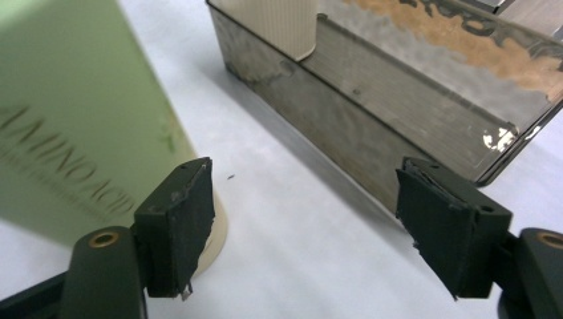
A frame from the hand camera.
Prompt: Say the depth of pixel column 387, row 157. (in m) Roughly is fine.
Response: 0.18 m.

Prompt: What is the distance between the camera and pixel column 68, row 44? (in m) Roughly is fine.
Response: 0.07 m.

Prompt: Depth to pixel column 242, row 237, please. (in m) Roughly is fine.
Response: 0.21 m.

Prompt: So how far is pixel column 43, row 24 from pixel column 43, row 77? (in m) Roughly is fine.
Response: 0.01 m.

